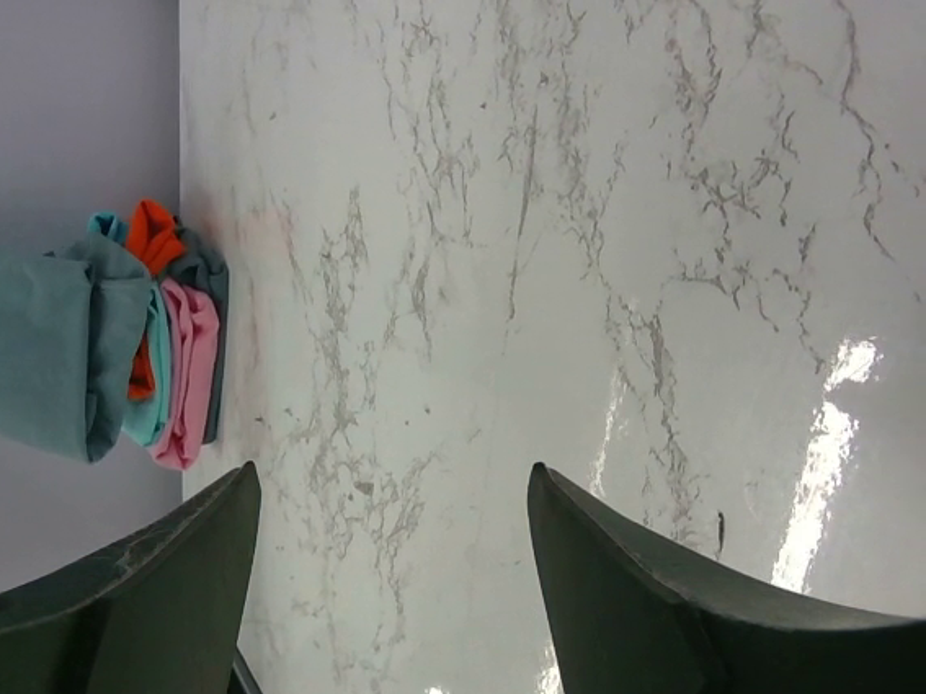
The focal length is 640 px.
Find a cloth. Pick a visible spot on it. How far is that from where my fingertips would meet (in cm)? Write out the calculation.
Where the fingertips would meet: at (392, 482), depth ≈ 14.9 cm
Cloth: at (8, 343), depth ≈ 54.0 cm
Ahead = object depth − fingertip depth = 54.0 − 14.9 = 39.1 cm
Right of the fingertips ≈ -33.2 cm
Down from the fingertips ≈ -6.3 cm
Total distance = √(ahead² + right² + down²) = √(39.1² + (-33.2)² + (-6.3)²) = 51.7 cm
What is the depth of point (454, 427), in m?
0.323
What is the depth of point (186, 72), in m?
0.675
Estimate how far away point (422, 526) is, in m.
0.356
